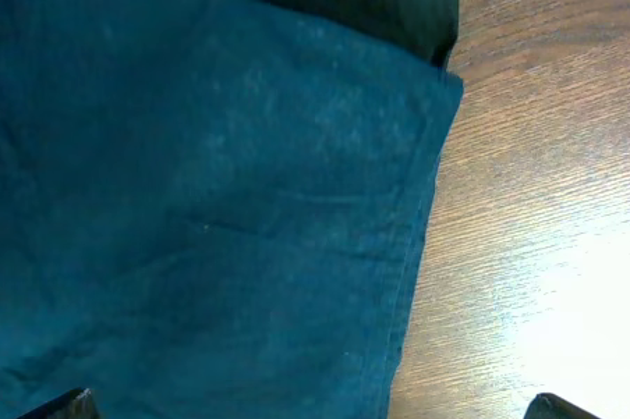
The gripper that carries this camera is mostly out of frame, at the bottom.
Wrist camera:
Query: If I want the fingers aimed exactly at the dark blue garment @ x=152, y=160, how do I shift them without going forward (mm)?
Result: That's 100 millimetres left and 5 millimetres up.
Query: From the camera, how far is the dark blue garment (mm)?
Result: 280 millimetres from the camera.
